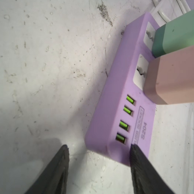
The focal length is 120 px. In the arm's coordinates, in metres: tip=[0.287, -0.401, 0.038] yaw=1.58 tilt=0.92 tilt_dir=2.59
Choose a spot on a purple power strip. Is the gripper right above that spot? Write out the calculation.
Purple power strip: at (117, 91)
Going straight down, the gripper lands at: (99, 153)
Offset right in the image ~ 0.015 m
Offset up in the image ~ 0.046 m
Image right, in the arm's axes = (cos(yaw), sin(yaw)) = (cos(1.58), sin(1.58)) = (-0.009, 1.000)
Image up, in the arm's axes = (-sin(yaw), cos(yaw)) = (-1.000, -0.009)
Move = offset right * image right + offset up * image up = 0.015 * (-0.009, 1.000) + 0.046 * (-1.000, -0.009) = (-0.046, 0.015) m
Target = tip + move = (0.287, -0.401) + (-0.046, 0.015) = (0.241, -0.386) m
Distance to move = sqrt((-0.046)**2 + 0.015**2) = 0.048 m
Lined up (within 0.02 m)? 0.048 >= 0.02, so no
